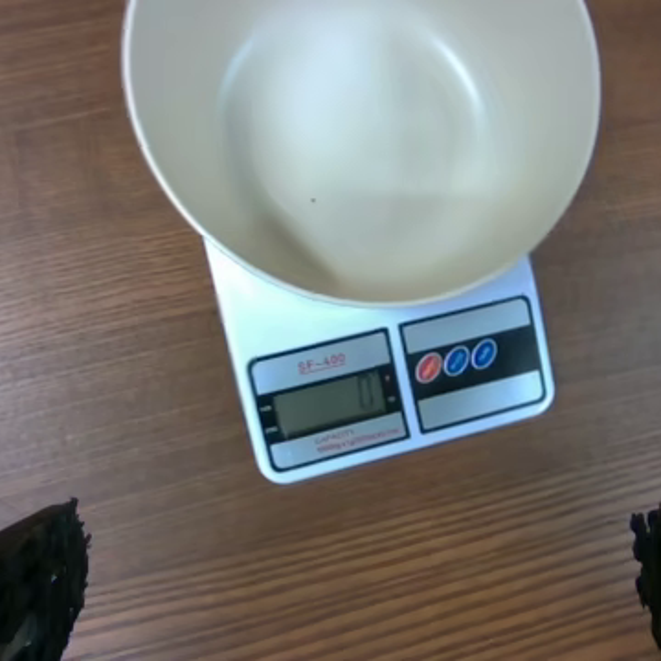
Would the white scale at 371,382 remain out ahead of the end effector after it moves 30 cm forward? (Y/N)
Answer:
N.
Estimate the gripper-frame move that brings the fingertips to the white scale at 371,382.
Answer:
Left by 0.2 cm, down by 7.5 cm, forward by 17.5 cm.
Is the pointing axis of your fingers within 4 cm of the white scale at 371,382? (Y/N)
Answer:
N.
